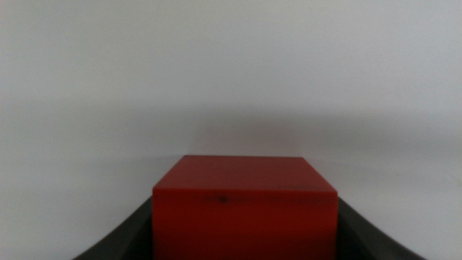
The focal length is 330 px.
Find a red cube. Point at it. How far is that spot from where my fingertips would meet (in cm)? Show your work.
Where the fingertips would meet: at (249, 216), depth ≈ 11.9 cm
Red cube: at (244, 208), depth ≈ 9.5 cm
Forward = object depth - fingertip depth = 9.5 - 11.9 = -2.4 cm
Right of the fingertips ≈ -0.3 cm
Down from the fingertips ≈ -0.9 cm
Total distance = √(forward² + right² + down²) = √((-2.4)² + (-0.3)² + (-0.9)²) = 2.6 cm
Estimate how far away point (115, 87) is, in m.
0.140
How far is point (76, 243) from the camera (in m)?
0.150
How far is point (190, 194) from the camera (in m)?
0.095
